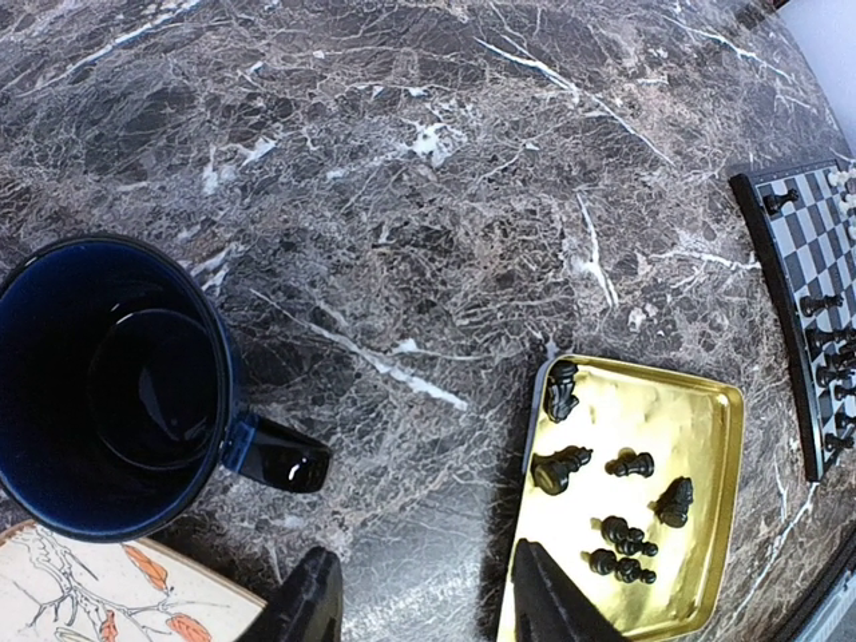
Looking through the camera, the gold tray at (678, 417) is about 25.6 cm away.
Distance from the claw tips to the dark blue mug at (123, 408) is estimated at 15.8 cm.
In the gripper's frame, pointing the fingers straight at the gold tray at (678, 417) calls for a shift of 16.4 cm to the right and 7.2 cm down.
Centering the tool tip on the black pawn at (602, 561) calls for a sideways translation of 10.2 cm to the right.
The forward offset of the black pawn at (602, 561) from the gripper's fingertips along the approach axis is 8.6 cm.
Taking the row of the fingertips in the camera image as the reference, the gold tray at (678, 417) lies above it.
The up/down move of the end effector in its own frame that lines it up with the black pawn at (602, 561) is 12.6 cm down.
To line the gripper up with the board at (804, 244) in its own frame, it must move 2.6 cm up.
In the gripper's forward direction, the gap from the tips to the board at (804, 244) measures 25.3 cm.
